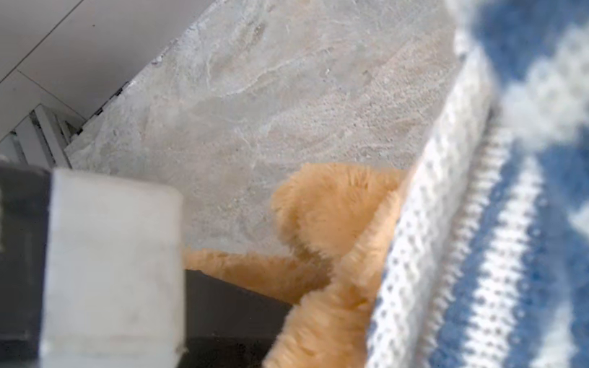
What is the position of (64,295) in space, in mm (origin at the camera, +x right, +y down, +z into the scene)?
(-33, 16, 78)

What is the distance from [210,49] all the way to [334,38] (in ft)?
0.45

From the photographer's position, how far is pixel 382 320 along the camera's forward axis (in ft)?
0.24

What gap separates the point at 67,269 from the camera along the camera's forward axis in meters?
0.08

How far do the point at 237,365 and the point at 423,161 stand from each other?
104 millimetres

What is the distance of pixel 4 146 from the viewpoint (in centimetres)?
62.5

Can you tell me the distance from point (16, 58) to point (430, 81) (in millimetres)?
432

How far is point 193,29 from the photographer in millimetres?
559

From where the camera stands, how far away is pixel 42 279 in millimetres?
78

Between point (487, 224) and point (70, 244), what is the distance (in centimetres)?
6.3

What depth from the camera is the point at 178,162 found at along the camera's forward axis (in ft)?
1.61

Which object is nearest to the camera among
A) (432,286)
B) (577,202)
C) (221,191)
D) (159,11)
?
(577,202)

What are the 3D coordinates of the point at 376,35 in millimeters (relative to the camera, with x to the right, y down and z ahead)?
(73, -113, 440)

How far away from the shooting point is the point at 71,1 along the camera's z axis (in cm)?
58.7

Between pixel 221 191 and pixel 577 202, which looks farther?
pixel 221 191

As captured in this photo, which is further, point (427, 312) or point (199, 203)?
point (199, 203)

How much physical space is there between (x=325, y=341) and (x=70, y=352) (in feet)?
0.16

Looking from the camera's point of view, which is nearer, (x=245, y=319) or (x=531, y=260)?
(x=531, y=260)

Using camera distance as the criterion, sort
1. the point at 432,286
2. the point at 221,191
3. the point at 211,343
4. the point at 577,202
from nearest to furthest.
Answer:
the point at 577,202
the point at 432,286
the point at 211,343
the point at 221,191

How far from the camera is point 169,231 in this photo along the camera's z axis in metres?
0.09

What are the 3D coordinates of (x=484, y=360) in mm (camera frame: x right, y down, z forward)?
(25, 22, 59)

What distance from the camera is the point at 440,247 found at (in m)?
0.07

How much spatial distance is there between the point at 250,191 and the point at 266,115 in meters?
0.07
